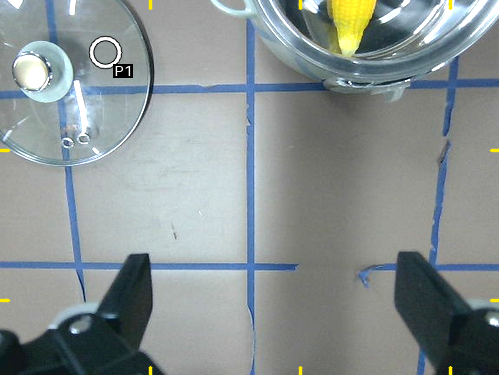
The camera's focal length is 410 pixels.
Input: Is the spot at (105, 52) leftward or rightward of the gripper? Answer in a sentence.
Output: For alignment with the spot at (105, 52), the direction of travel is left.
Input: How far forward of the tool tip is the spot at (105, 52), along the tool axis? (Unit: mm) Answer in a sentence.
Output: The fingertips would draw even with the spot at (105, 52) after a forward move of 362 millimeters.
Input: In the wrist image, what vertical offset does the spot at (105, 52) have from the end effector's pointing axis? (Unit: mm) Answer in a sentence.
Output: In end-effector coordinates, the vertical delta from the gripper's pointing axis to the spot at (105, 52) is 102 millimeters up.
